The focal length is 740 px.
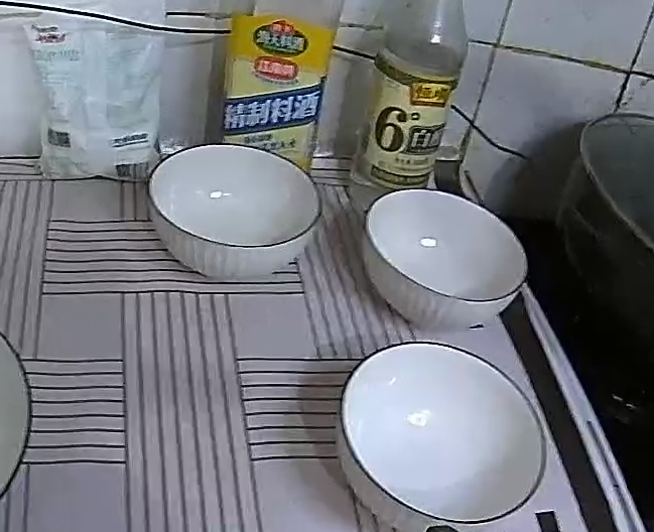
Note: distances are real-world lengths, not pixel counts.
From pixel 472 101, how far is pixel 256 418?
0.383 meters

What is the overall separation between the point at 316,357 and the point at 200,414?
9.4 centimetres

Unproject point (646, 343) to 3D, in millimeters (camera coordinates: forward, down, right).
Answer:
(544, 52, 251)

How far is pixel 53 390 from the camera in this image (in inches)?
16.83

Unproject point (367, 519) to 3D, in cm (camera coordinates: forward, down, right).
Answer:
(40.6, 14.1, 2.6)

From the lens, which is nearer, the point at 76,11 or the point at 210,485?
the point at 210,485

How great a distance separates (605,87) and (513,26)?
12.6 cm

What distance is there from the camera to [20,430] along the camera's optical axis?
387mm

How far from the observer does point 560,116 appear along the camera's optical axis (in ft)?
2.319

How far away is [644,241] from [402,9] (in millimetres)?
244

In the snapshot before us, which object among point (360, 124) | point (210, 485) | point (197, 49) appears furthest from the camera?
point (360, 124)

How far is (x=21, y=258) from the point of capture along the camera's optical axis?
1.690ft

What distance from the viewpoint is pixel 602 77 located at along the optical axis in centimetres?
68.5

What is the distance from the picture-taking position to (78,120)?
548 mm

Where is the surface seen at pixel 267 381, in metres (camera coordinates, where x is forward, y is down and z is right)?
(0.469, 0.073, -0.037)

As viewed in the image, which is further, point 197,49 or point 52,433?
point 197,49

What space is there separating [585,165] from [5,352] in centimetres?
44.4

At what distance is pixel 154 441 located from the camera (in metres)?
0.415

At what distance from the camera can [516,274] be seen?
1.717 feet

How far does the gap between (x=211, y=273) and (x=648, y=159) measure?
41.7 centimetres

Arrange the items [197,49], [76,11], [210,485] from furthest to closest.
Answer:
[197,49], [76,11], [210,485]

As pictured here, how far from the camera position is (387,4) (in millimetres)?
602

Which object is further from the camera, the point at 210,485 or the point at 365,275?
the point at 365,275
